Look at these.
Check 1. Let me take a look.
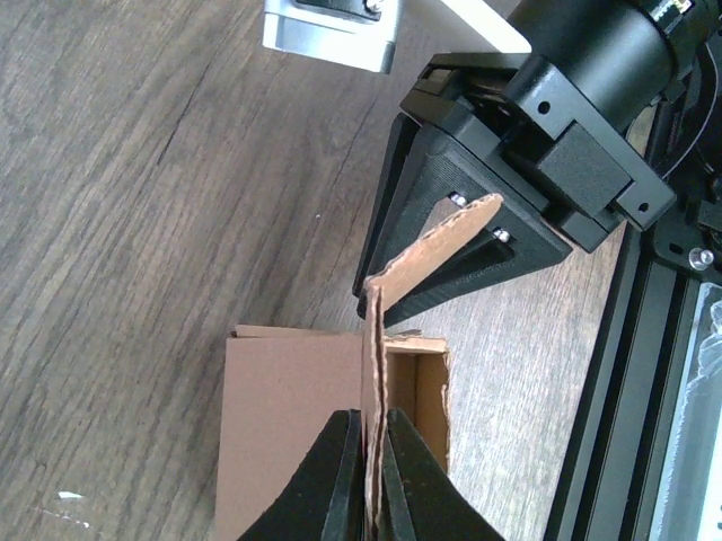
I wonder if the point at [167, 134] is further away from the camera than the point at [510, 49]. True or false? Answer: true
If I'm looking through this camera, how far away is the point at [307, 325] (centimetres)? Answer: 26.4 cm
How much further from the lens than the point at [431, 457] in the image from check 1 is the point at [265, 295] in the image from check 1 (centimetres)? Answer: 19.3 cm
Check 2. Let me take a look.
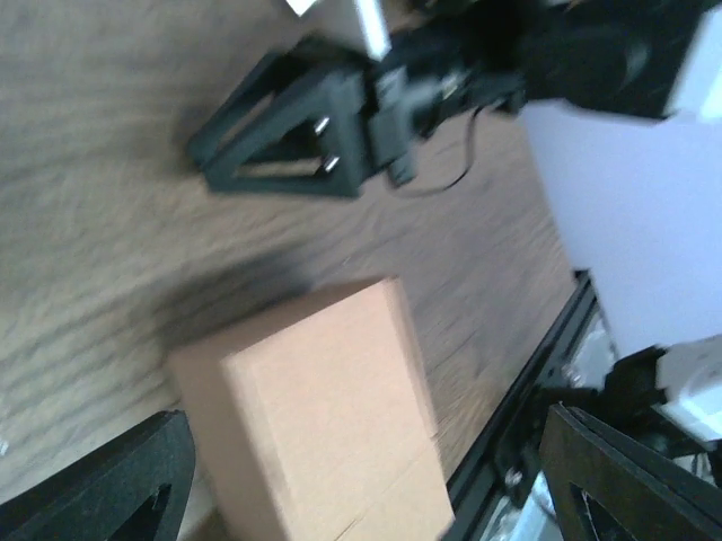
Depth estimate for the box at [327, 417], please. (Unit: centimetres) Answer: 20.6 cm
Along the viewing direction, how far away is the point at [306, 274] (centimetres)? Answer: 29.6 cm
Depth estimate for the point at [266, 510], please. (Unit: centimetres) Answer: 19.0 cm
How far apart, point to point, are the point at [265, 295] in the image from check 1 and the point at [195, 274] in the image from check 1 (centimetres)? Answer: 4.3 cm
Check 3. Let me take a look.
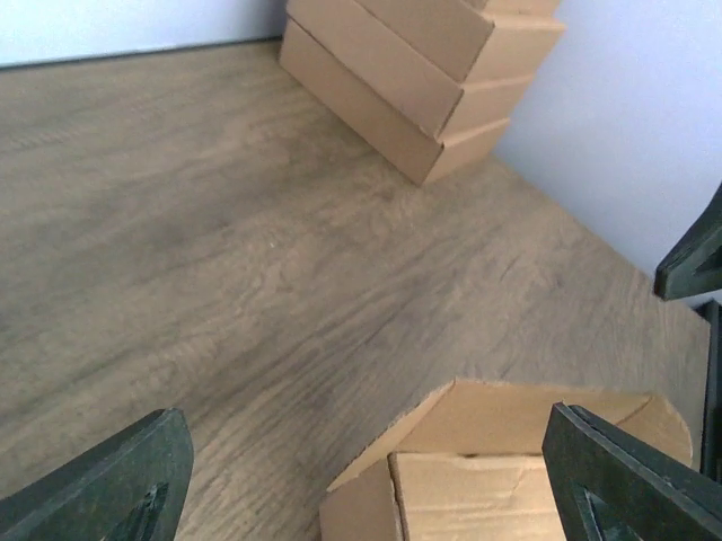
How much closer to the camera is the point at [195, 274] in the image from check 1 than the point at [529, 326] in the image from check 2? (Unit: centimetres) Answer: 25.6 cm
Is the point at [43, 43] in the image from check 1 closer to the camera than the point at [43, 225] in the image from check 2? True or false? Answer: false
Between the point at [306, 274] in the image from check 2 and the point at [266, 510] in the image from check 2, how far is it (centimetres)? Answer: 14.7 cm
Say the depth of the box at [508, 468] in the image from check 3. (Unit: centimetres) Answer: 21.0 cm
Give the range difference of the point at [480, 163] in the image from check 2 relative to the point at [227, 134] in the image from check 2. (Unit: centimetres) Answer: 23.2 cm
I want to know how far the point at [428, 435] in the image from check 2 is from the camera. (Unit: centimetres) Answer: 26.0 cm
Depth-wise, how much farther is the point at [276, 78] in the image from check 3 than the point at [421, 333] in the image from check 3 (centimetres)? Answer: 18.2 cm
